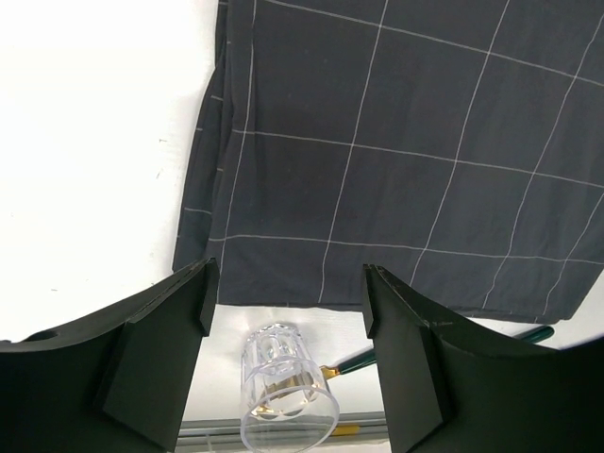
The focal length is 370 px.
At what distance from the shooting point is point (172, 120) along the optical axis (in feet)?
0.874

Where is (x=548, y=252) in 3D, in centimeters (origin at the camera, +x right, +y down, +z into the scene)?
(27.1, 2.5, 40.2)

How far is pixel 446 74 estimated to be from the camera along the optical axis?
0.296 m

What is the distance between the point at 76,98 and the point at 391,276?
0.796 feet

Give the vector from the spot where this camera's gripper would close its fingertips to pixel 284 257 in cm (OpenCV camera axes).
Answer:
(-0.9, 0.8, 18.1)

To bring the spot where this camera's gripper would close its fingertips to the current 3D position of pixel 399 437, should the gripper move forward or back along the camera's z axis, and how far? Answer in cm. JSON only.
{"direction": "back", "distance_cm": 5.0}

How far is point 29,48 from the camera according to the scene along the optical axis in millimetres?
230

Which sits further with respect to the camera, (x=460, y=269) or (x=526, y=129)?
(x=460, y=269)

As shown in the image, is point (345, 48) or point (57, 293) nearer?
point (345, 48)

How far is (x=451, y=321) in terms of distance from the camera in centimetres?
8.7

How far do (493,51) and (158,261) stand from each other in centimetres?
32.5

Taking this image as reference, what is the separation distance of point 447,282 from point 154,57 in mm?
333

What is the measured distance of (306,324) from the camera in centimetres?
37.6

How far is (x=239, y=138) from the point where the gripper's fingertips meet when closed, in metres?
0.150

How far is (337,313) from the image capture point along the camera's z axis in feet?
1.246

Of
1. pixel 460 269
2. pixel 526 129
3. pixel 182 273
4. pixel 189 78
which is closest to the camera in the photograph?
pixel 182 273

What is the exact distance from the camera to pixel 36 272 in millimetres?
291

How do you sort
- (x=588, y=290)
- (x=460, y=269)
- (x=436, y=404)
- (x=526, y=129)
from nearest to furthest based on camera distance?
(x=436, y=404) < (x=526, y=129) < (x=460, y=269) < (x=588, y=290)

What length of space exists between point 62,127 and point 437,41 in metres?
0.282

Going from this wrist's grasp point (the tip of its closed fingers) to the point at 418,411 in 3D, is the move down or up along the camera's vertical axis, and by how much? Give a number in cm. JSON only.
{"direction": "down", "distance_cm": 2.4}

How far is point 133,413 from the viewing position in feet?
0.277

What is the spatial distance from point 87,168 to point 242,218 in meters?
0.118

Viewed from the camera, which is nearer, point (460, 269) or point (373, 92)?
point (373, 92)

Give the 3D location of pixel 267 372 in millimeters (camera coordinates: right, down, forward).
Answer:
(-29, 120, 312)

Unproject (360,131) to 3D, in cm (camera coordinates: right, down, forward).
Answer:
(4.8, -7.9, 30.0)

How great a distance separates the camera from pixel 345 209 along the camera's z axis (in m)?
0.326

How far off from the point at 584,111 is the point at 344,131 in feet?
0.772
